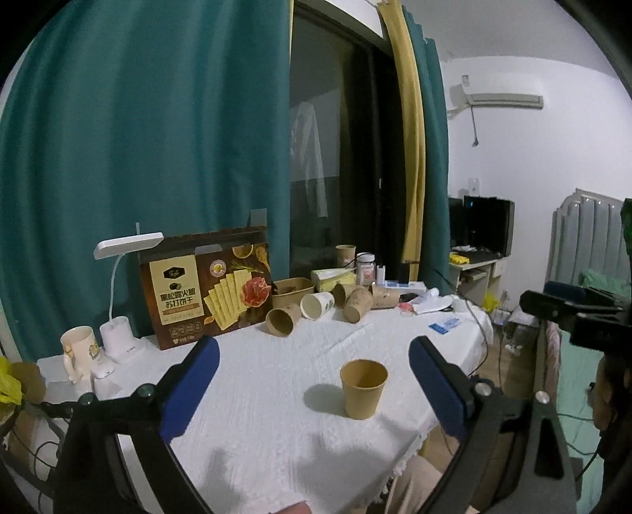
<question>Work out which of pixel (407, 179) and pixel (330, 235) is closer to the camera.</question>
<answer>pixel (407, 179)</answer>
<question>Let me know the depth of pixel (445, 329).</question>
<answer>1.8 feet</answer>
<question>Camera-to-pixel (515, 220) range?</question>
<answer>5.0 feet</answer>
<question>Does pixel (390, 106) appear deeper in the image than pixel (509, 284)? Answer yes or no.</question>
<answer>no</answer>
